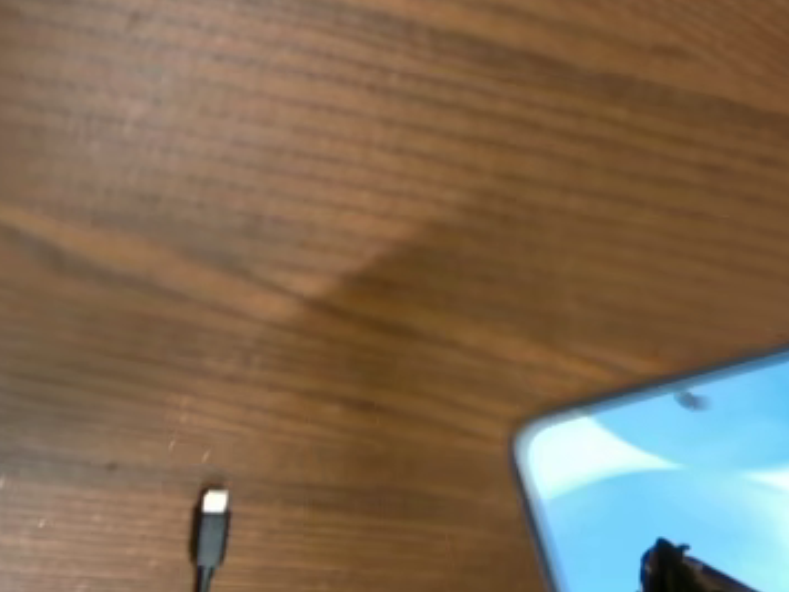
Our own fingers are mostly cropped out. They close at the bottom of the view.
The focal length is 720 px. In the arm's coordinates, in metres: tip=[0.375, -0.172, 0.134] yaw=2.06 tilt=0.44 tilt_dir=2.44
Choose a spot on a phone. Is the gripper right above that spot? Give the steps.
Phone: pixel (770, 462)
Spot straight below the gripper: (118, 314)
Offset right in the picture ≈ 0.316 m
Offset up in the picture ≈ -0.108 m
Picture right, in the arm's axes = (cos(yaw), sin(yaw)) = (cos(2.06), sin(2.06)) = (-0.470, 0.883)
Picture up, in the arm's axes = (-sin(yaw), cos(yaw)) = (-0.883, -0.470)
Move = offset right * picture right + offset up * picture up = 0.316 * (-0.470, 0.883) + (-0.108) * (-0.883, -0.470) = (-0.053, 0.330) m
Target = tip + move = (0.375, -0.172) + (-0.053, 0.330) = (0.322, 0.158) m
Length of the move = sqrt((-0.053)^2 + 0.330^2) = 0.334 m
Lined up (within 0.02 m)? 0.334 >= 0.02, so no
